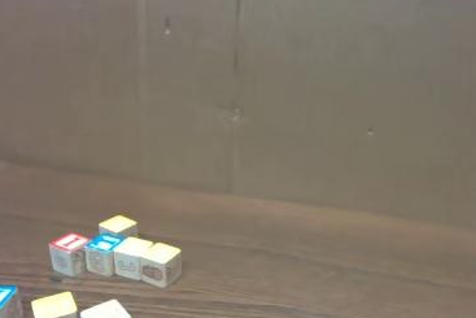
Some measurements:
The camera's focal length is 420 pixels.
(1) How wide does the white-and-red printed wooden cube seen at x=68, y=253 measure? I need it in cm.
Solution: 3.4 centimetres
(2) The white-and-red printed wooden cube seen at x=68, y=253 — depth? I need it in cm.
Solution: 41.5 centimetres
